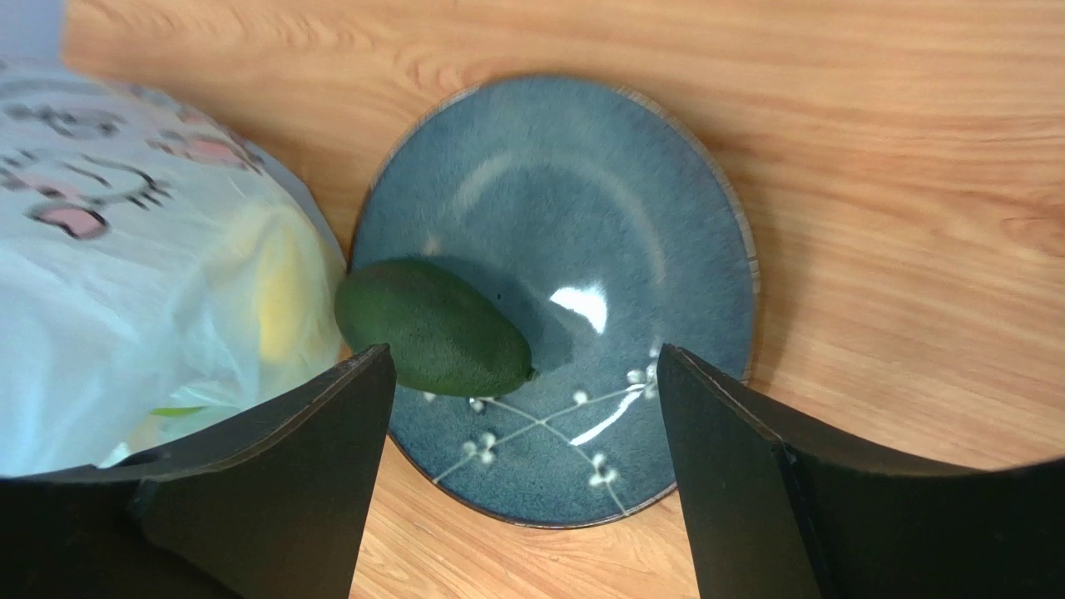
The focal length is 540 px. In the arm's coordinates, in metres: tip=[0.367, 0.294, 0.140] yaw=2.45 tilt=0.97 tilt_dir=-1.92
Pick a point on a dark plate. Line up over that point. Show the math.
Dark plate: pixel (599, 188)
Going straight down, the gripper lands at: (632, 336)
Gap right in the picture ≈ -0.012 m
Gap up in the picture ≈ 0.068 m
Picture right, in the arm's axes = (cos(yaw), sin(yaw)) = (cos(2.45), sin(2.45)) = (-0.770, 0.638)
Picture up, in the arm's axes = (-sin(yaw), cos(yaw)) = (-0.638, -0.770)
Move = gap right × picture right + gap up × picture up = -0.012 × (-0.770, 0.638) + 0.068 × (-0.638, -0.770) = (-0.034, -0.060) m
Goal = tip + move = (0.367, 0.294) + (-0.034, -0.060) = (0.333, 0.234) m
Distance to move = √((-0.034)² + (-0.060)²) = 0.069 m
Lined up before the move (within 0.02 m)? 0.069 ≥ 0.02, so no
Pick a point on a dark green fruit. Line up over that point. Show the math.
Dark green fruit: pixel (433, 327)
Going straight down, the gripper lands at: (632, 336)
Gap right in the picture ≈ -0.074 m
Gap up in the picture ≈ 0.005 m
Picture right, in the arm's axes = (cos(yaw), sin(yaw)) = (cos(2.45), sin(2.45)) = (-0.770, 0.638)
Picture up, in the arm's axes = (-sin(yaw), cos(yaw)) = (-0.638, -0.770)
Move = gap right × picture right + gap up × picture up = -0.074 × (-0.770, 0.638) + 0.005 × (-0.638, -0.770) = (0.054, -0.051) m
Goal = tip + move = (0.367, 0.294) + (0.054, -0.051) = (0.421, 0.243) m
Distance to move = √(0.054² + (-0.051)²) = 0.074 m
Lined up before the move (within 0.02 m)? 0.074 ≥ 0.02, so no
